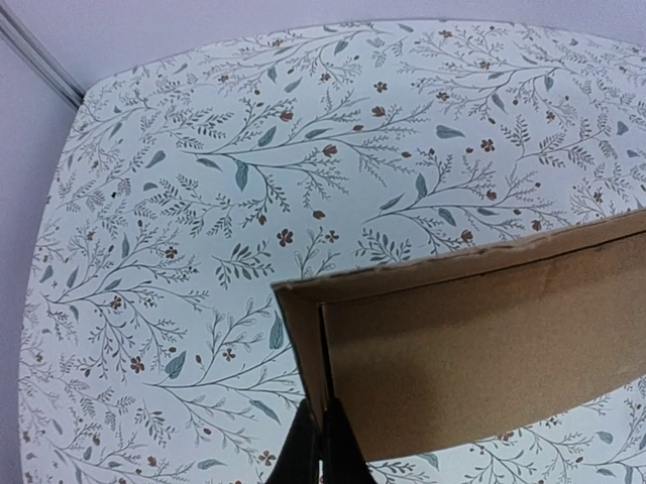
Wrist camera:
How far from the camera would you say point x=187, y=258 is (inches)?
I'd say 13 inches.
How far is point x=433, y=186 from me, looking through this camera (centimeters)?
About 33 centimeters from the camera.
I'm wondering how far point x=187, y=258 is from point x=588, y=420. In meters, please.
0.44 meters
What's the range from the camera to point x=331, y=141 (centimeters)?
36 centimeters or so.
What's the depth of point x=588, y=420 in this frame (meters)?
It's 0.22 meters away.
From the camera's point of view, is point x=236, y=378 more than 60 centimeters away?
No
